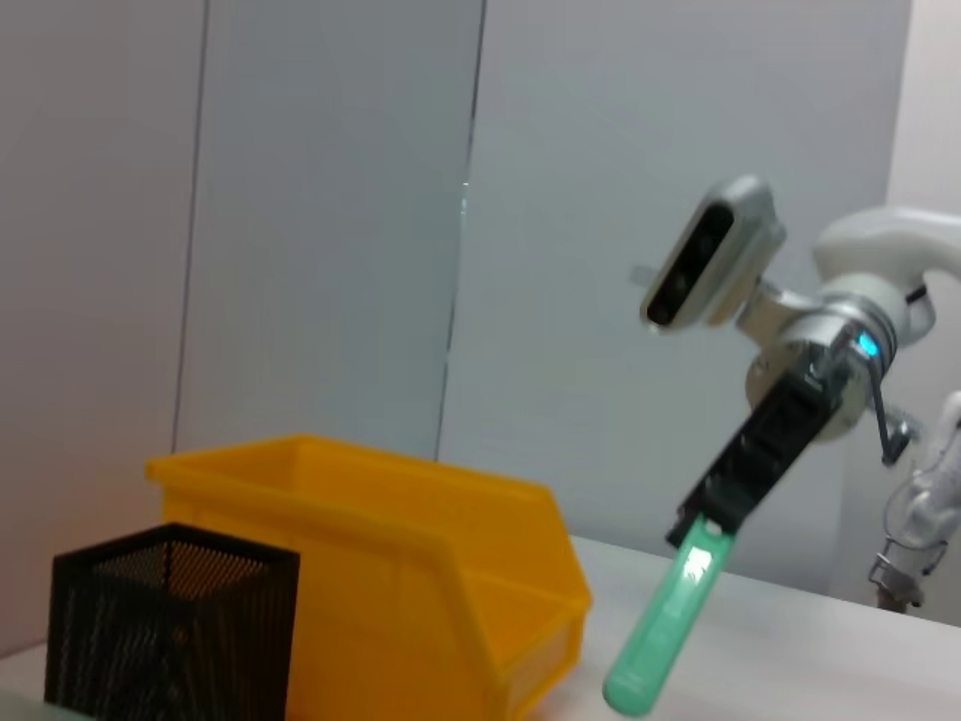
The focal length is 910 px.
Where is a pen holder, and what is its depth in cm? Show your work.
Position in the image: (164, 630)
Edges: (50, 616), (293, 632)
Apparent size = √((293 - 50)² + (632 - 616)²) = 244 px
Actual size ≈ 9.7 cm
Depth = focal length · actual size / apparent size = 910 · 9.7 / 244 = 36.2 cm
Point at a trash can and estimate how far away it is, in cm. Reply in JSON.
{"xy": [404, 571], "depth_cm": 43.4}
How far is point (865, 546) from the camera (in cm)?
237.8
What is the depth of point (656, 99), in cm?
88.9
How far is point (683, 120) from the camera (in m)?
0.88
